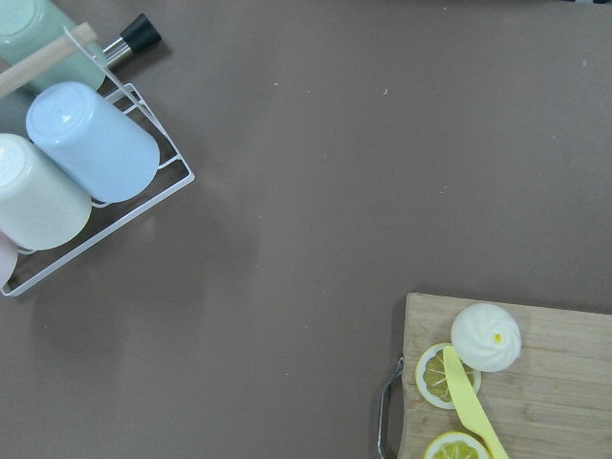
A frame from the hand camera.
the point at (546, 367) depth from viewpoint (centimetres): 41
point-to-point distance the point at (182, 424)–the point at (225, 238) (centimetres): 18
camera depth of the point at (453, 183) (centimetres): 46
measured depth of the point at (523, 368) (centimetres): 41
